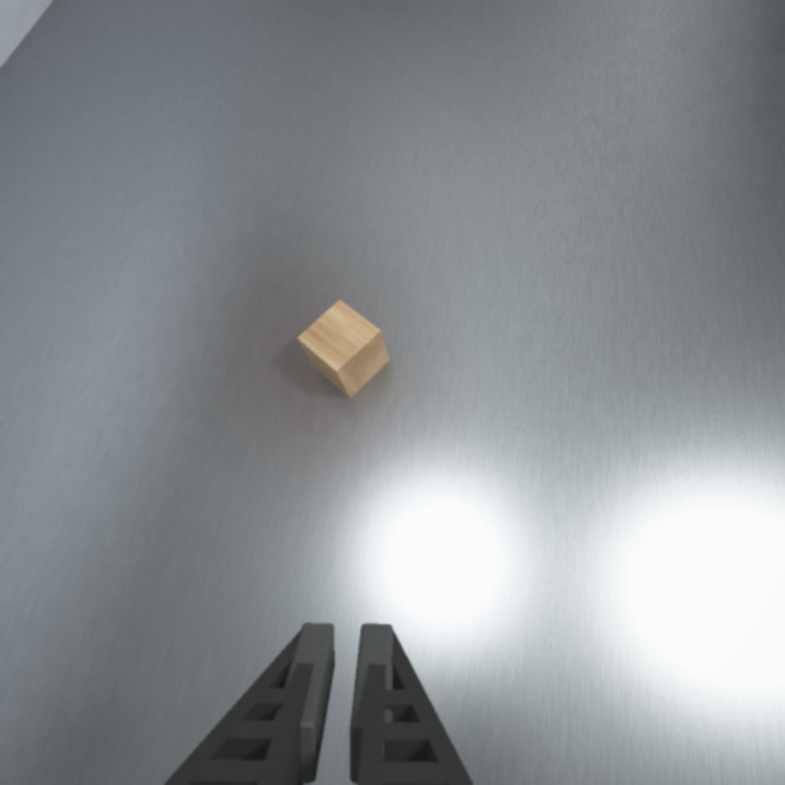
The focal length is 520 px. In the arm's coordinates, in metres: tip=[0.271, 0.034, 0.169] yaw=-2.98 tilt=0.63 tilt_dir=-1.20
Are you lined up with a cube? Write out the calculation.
Cube: pixel (345, 348)
Going straight down, the gripper lands at: (424, 648)
Error right in the picture ≈ -0.041 m
Error up in the picture ≈ 0.164 m
Picture right, in the arm's axes = (cos(yaw), sin(yaw)) = (cos(-2.98), sin(-2.98)) = (-0.987, -0.161)
Picture up, in the arm's axes = (-sin(yaw), cos(yaw)) = (0.161, -0.987)
Move = error right × picture right + error up × picture up = -0.041 × (-0.987, -0.161) + 0.164 × (0.161, -0.987) = (0.067, -0.155) m
New position = tip + move = (0.271, 0.034) + (0.067, -0.155) = (0.338, -0.121) m
Length of the move = √(0.067² + (-0.155)²) = 0.169 m
Lined up (within 0.02 m)? 0.169 ≥ 0.02, so no
